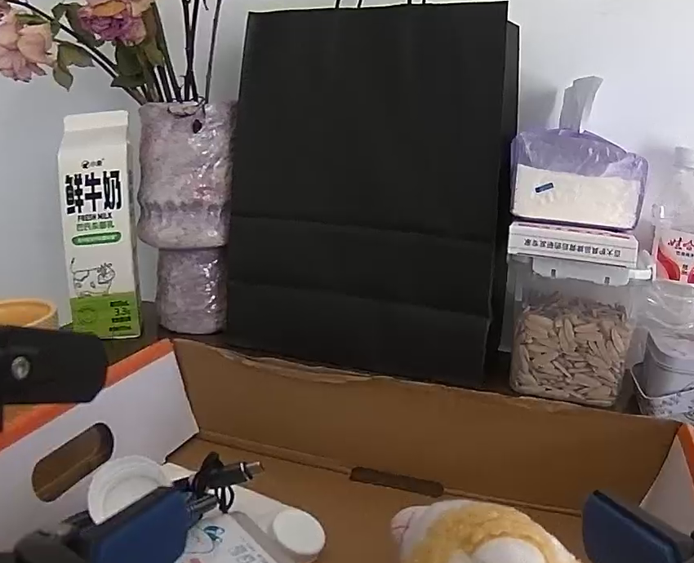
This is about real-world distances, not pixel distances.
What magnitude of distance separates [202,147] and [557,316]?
363 mm

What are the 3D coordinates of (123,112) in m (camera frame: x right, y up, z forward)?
(-0.233, 0.180, 0.589)

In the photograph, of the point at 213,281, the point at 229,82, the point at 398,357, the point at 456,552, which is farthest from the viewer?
the point at 229,82

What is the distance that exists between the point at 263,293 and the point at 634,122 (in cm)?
39.4

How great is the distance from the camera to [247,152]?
561 millimetres

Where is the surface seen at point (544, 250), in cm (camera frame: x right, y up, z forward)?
(14.4, 2.5, 42.8)

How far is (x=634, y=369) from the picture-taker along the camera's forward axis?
485 millimetres

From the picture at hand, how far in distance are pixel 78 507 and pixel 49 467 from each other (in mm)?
29

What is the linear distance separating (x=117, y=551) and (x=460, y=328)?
43.4 centimetres

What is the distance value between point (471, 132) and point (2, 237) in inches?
30.56

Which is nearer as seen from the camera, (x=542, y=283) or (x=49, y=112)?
(x=542, y=283)

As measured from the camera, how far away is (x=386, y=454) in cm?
35.8

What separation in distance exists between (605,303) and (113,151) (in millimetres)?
475

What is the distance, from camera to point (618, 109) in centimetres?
52.4

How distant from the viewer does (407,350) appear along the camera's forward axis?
0.529 meters

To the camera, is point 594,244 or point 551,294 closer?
point 594,244

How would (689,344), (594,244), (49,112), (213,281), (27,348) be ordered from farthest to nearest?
1. (49,112)
2. (213,281)
3. (689,344)
4. (594,244)
5. (27,348)

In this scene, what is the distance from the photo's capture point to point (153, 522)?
108mm

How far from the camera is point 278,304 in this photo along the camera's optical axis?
575mm

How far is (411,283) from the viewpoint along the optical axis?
0.518m

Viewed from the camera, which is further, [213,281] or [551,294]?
[213,281]

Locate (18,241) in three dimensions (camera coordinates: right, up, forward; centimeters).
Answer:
(-52.0, 7.6, 86.3)

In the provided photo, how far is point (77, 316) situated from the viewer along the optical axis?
588 millimetres
